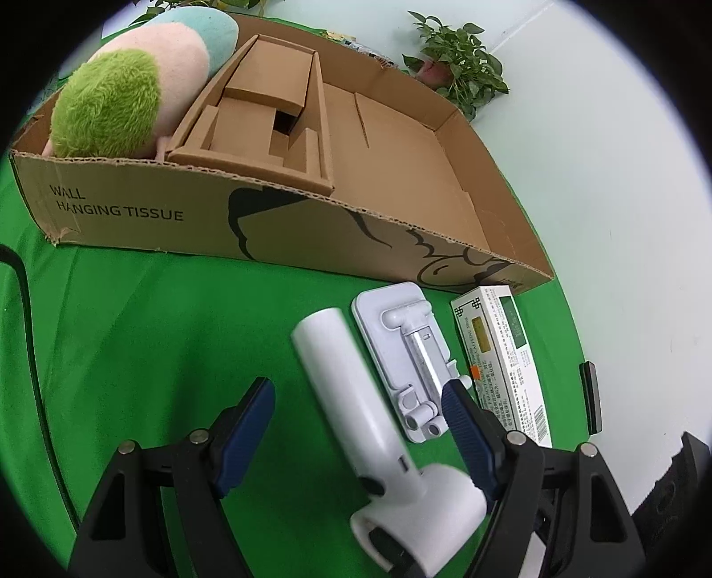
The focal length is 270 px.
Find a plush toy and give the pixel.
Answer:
(133, 92)

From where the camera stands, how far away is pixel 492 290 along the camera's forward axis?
225 mm

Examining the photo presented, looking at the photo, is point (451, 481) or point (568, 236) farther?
point (568, 236)

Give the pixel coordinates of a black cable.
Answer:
[26, 334]

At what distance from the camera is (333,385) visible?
129 mm

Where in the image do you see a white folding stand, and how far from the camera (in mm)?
[410,355], 180 mm

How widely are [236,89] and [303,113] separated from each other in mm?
60

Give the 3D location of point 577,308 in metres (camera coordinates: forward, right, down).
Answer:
(0.514, 0.543, 0.006)

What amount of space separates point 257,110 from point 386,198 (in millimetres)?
148

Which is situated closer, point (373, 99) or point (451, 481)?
point (451, 481)

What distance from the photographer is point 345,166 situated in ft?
0.79

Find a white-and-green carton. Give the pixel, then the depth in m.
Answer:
(503, 359), 0.201 m

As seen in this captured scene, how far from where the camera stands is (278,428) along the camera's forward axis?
129 millimetres

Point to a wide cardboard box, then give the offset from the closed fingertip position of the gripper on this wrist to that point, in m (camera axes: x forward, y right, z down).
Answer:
(400, 178), offset (0.155, 0.049, -0.181)

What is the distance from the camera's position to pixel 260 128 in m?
0.16

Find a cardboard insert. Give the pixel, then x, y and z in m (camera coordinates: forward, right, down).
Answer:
[261,116], at (0.161, -0.072, -0.143)

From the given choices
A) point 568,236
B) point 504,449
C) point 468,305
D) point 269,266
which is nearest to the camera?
point 504,449

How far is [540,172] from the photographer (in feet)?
1.96

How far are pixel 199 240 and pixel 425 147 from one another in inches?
14.73

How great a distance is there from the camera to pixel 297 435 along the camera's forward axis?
0.436ft

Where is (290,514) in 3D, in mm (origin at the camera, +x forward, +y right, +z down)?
(111, -36, 111)

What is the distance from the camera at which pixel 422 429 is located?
0.549 feet
